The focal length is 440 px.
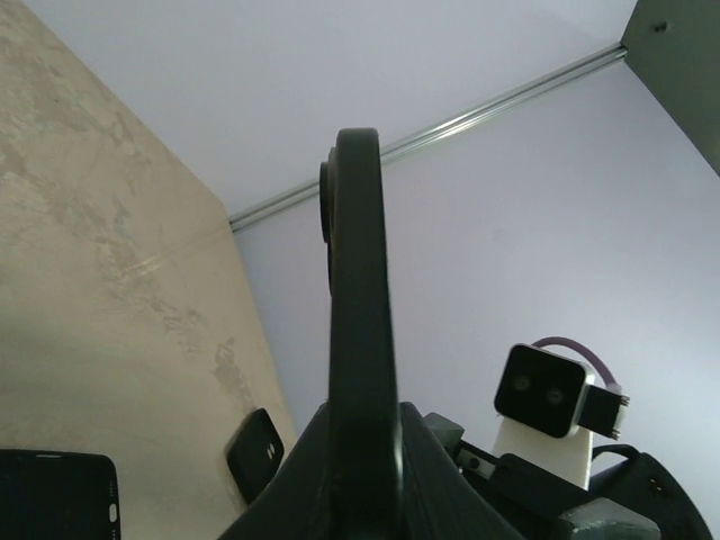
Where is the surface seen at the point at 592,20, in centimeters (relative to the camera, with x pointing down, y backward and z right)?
(-49.5, -85.7, 45.5)

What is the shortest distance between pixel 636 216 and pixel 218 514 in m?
0.873

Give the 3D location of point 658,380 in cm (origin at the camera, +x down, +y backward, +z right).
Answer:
(19.0, -75.5, 51.6)

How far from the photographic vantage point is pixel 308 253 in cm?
93.7

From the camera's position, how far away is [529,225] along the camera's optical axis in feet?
2.893

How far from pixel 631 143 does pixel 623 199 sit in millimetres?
133

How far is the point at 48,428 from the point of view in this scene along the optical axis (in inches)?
11.34

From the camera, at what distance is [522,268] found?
2.802 ft

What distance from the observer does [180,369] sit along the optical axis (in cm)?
48.0

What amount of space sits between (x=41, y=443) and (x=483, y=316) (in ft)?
2.315

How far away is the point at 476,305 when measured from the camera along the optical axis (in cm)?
84.2

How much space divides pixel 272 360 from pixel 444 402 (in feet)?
1.052

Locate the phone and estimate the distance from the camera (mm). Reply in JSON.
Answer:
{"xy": [257, 455], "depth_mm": 556}

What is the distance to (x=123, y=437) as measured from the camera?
0.350 meters

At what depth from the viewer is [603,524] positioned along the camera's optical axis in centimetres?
15.6

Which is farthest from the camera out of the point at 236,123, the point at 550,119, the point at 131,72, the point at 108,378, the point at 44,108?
the point at 550,119

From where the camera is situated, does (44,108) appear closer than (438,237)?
Yes
